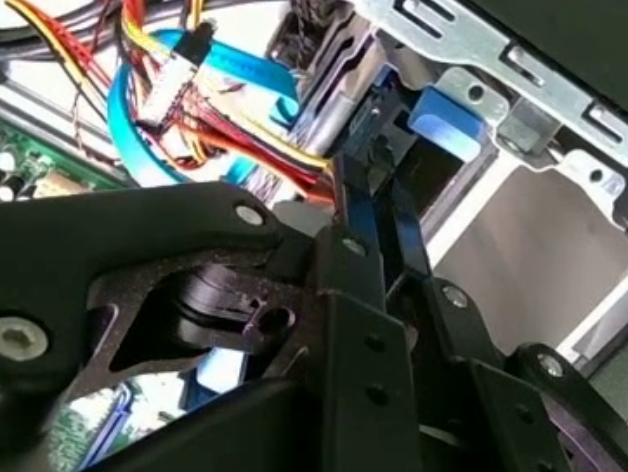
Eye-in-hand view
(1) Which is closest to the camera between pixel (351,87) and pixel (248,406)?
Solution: pixel (248,406)
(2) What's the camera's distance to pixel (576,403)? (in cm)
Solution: 11.2 cm
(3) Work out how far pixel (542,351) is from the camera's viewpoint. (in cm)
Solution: 12.3 cm
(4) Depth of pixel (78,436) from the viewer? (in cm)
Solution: 38.9 cm
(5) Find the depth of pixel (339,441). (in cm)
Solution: 7.3 cm
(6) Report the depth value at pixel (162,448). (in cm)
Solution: 7.2 cm
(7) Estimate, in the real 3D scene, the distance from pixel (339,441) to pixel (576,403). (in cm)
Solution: 5.7 cm
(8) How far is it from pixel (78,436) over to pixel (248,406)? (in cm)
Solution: 34.5 cm
